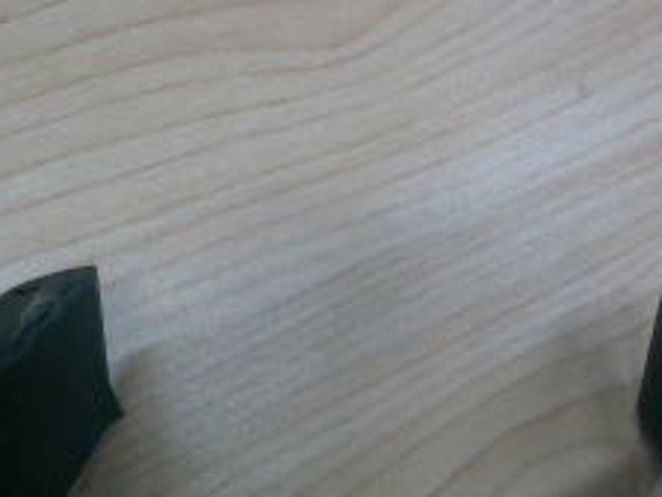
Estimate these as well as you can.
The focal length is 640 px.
What's farther from the viewpoint: point <33, 282> or point <119, 143>?
(A) point <119, 143>
(B) point <33, 282>
Answer:
A
What's farther from the viewpoint: point <409, 430> or point <299, 125>?
(A) point <409, 430>
(B) point <299, 125>
Answer:
B
How far apart are point <193, 288> and point <93, 252> in real space, point to point?
(A) 8.9cm
(B) 2.0cm
(C) 4.2cm
Answer:
B
Camera-to-point <93, 252> range?
(A) 11.3cm
(B) 5.5cm
(C) 23.0cm
Answer:
A
Depth to point <193, 288>, please.
(A) 28.3cm
(B) 6.8cm
(C) 17.6cm
(D) 11.0cm
Answer:
D
